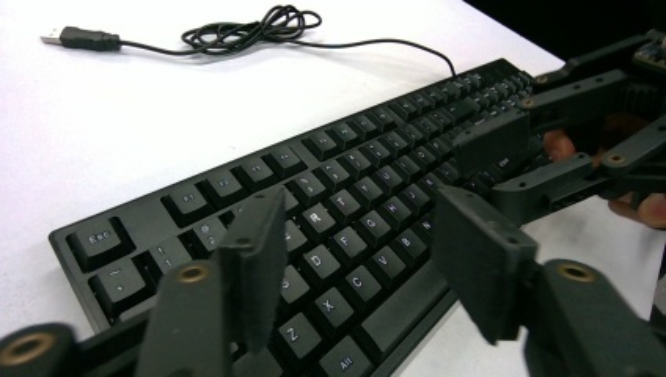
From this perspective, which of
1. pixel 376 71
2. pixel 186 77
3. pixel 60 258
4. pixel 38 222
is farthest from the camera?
pixel 376 71

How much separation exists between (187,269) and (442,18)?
0.498 meters

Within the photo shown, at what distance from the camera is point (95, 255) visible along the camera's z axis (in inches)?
5.17

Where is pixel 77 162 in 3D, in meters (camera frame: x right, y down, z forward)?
(-0.135, -0.014, 0.179)

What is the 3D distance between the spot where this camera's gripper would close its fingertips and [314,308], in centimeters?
5.6

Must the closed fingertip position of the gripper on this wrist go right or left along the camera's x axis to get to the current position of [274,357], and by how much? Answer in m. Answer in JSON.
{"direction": "left", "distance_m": 0.032}

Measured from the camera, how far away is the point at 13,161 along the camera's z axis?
0.559 ft

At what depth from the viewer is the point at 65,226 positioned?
0.138 m

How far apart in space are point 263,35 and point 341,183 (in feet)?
0.582

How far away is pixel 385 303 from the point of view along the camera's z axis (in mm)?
154

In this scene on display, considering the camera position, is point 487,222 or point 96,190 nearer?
point 487,222

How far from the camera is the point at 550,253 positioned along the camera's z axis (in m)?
0.230

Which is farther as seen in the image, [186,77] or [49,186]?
[186,77]

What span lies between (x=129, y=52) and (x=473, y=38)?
1.313ft

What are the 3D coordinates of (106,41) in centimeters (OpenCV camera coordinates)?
(-15.9, -10.3, 23.6)

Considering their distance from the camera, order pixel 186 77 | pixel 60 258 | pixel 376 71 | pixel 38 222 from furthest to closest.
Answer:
pixel 376 71 > pixel 186 77 > pixel 38 222 > pixel 60 258

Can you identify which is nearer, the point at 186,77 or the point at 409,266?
the point at 409,266

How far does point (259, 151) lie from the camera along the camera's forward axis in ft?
0.630

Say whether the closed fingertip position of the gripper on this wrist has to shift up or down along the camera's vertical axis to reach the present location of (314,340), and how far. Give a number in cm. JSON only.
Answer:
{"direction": "down", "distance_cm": 5.3}

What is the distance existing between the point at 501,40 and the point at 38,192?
531 mm

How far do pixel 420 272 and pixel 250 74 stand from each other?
198mm

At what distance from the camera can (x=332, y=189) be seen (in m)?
0.189

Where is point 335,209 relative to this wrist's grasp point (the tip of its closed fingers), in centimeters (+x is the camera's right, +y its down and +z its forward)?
(-0.8, 0.3, 6.5)

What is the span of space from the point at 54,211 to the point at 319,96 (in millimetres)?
188

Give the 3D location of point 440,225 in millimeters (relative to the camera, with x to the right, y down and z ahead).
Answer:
(31, 11, 99)

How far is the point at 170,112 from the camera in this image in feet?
0.724

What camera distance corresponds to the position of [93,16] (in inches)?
10.40
